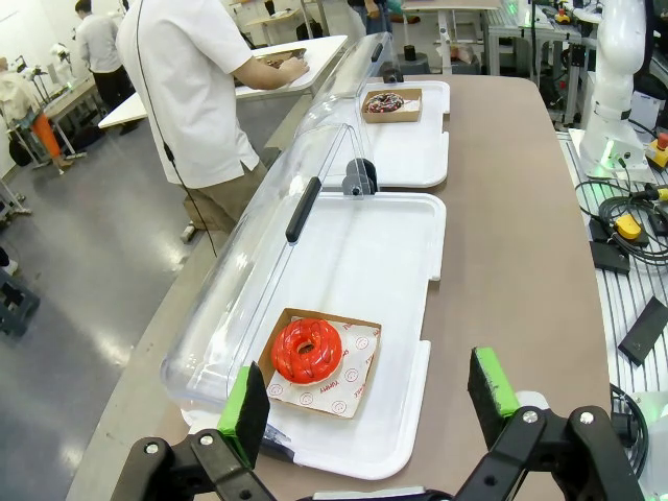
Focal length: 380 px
If you stretched a string from point (420, 466) straight to point (116, 295), how long would it be? (Unit: meters)
Close to 2.12m.
Depth estimate for point (147, 167), please. (Unit: meters)
2.98m or so.
Do you think point (612, 22) or point (420, 466) is closer to the camera?
Point (420, 466) is nearer.
Does point (70, 444) appear closer to the camera than point (101, 372) in this picture? Reply YES or NO.
YES.
which one closer to camera, point (364, 129) or point (116, 295)?
Point (364, 129) is closer to the camera.
How much is the distance from point (364, 129) to point (70, 444)? (Unit: meters)
Estimated: 1.88m.
What's the length of the vector from point (101, 372) to point (612, 22)? (Unit: meters)
About 2.38m, straight-line.
